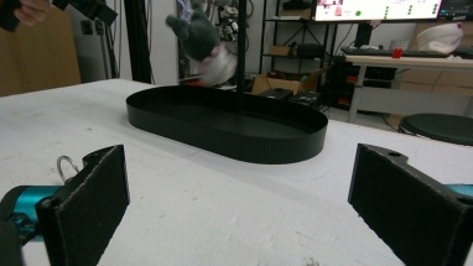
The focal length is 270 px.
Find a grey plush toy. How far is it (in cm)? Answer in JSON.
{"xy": [193, 27], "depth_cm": 41.0}
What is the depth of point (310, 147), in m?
0.279
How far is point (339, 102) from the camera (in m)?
2.580
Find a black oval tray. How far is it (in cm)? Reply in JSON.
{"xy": [176, 109], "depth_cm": 44.9}
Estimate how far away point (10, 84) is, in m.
1.688
